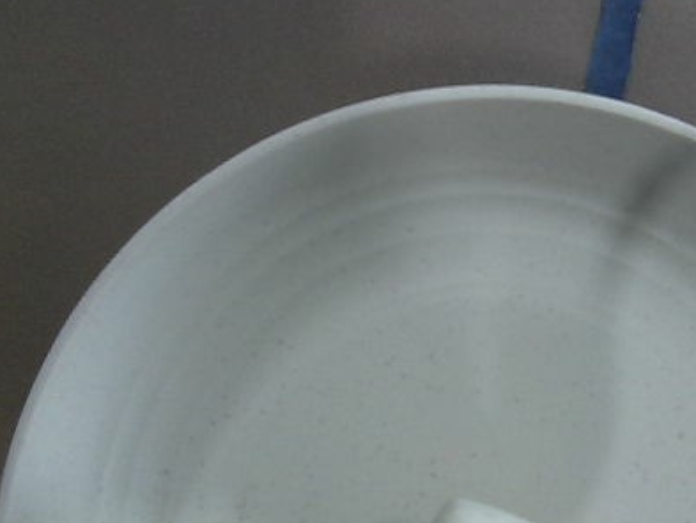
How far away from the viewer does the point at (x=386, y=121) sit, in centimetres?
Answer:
About 16.9 cm.
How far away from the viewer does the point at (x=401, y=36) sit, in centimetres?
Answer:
About 19.5 cm.
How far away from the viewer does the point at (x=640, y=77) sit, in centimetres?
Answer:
About 18.9 cm.
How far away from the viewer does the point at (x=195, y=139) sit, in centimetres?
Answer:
About 19.9 cm.
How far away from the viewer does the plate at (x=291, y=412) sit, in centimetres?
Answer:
About 19.0 cm.
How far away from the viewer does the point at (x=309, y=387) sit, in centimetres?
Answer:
About 19.0 cm.
